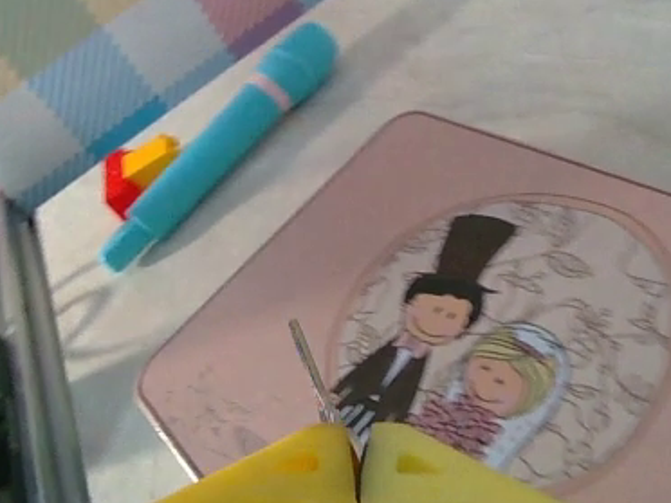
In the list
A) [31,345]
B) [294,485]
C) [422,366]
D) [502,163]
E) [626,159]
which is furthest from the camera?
[31,345]

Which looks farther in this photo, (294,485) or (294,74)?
(294,74)

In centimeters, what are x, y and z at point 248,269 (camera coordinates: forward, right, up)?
(31.0, -3.8, -0.7)

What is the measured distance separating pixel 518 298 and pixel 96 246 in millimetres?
396

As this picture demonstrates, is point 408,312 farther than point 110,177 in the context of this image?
No

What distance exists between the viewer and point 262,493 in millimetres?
75

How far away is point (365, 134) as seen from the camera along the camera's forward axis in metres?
0.482

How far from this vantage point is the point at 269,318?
0.935 feet

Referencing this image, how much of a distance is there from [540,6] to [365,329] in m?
0.331

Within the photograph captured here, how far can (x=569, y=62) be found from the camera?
43.4cm

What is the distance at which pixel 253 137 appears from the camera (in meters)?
0.519

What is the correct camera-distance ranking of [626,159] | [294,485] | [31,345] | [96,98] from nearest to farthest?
[294,485]
[626,159]
[31,345]
[96,98]

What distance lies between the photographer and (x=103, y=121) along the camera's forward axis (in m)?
0.695

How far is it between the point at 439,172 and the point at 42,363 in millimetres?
323

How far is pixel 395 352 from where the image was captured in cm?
24.6

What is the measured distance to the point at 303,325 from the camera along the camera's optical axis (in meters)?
0.274

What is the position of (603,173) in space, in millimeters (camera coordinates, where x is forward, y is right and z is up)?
(252, 96, 28)

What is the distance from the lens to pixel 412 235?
27.7cm

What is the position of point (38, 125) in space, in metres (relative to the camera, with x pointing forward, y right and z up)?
(0.669, -0.282, 0.120)

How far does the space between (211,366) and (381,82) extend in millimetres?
299

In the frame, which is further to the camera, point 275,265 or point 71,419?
point 71,419

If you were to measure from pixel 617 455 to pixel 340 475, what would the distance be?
13.8 centimetres

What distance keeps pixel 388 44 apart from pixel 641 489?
42.6 centimetres
